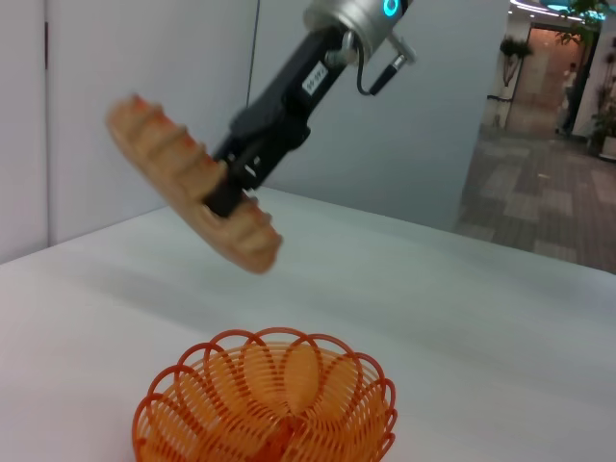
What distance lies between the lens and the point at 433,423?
0.391 m

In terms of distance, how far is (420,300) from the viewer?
1.875 feet

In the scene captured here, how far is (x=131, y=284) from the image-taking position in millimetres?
525

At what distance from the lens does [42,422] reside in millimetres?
343

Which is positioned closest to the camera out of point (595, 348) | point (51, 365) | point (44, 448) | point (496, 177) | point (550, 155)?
point (44, 448)

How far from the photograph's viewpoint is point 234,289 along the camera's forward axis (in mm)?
541

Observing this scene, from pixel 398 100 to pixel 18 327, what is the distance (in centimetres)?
56.8

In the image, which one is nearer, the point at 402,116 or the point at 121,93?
the point at 121,93

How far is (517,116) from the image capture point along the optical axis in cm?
392.8

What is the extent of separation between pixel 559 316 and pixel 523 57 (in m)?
3.647

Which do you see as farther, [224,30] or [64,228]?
[224,30]

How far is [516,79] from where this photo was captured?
385.7cm

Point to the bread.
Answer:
[183,179]

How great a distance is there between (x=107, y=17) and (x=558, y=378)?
0.508m

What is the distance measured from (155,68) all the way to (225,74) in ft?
0.485

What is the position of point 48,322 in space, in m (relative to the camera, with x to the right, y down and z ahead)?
(-0.191, 0.067, 0.447)

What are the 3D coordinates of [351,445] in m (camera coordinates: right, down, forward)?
(0.028, 0.119, 0.332)

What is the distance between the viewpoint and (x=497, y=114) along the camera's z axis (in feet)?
12.918
